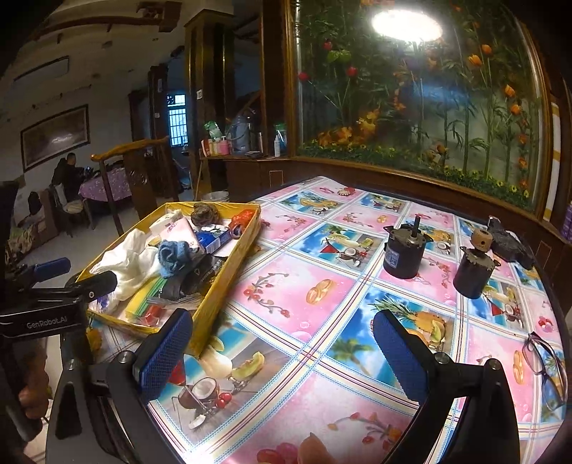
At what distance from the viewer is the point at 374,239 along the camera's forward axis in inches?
15.41

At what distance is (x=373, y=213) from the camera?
51.3 cm

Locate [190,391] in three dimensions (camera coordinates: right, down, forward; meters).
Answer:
(-0.084, 0.133, 0.156)

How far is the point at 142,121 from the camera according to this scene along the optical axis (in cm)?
329.0

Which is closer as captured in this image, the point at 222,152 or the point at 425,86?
the point at 425,86

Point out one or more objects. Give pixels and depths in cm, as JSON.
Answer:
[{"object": "shallow yellow box", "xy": [229, 275], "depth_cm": 27.2}, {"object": "white cloth", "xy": [125, 264], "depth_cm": 21.5}, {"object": "blue towel", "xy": [175, 257], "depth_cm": 25.2}]

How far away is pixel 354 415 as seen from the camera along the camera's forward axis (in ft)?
0.444

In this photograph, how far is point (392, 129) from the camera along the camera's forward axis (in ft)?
3.635

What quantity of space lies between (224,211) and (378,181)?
44.20 inches

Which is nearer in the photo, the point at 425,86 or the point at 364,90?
the point at 425,86

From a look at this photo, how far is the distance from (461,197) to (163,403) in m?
1.443

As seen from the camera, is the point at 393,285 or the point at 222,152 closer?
the point at 393,285

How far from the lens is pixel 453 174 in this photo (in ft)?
3.150

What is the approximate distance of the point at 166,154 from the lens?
102.4cm

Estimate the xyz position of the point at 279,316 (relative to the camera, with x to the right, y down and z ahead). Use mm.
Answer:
(-4, 81, 245)

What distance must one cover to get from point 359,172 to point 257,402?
139.7cm

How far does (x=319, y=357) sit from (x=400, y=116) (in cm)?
141.5

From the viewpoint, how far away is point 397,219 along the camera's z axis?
0.477m
